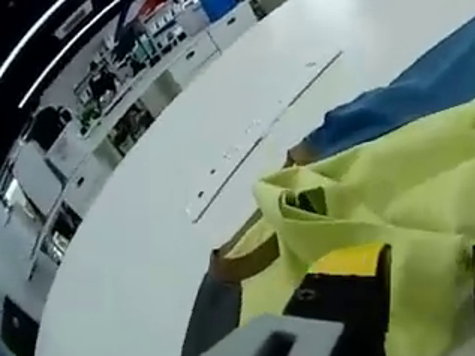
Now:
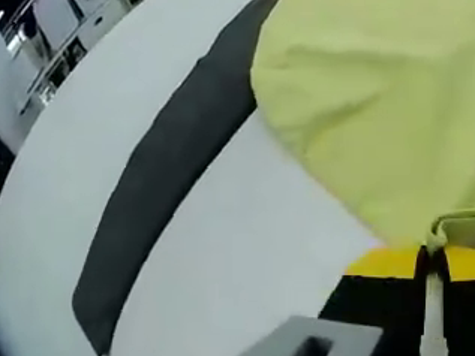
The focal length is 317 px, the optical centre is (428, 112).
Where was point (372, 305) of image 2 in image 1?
on the gripper
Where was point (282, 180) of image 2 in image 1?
out of view
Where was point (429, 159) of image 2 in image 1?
out of view
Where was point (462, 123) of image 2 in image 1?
out of view
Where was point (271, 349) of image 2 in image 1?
on the gripper
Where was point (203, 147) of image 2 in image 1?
out of view
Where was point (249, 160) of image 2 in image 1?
out of view
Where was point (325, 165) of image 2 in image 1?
out of view
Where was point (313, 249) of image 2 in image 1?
out of view
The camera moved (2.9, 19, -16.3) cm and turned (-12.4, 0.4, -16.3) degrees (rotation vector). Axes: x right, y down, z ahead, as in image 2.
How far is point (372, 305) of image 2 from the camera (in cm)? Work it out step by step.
In image 1: it moves with the camera, so can't triangulate
Depth by eye ≈ 6.8 cm
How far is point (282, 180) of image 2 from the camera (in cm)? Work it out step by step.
In image 1: out of view, so can't triangulate
Depth by eye ≈ 17.9 cm
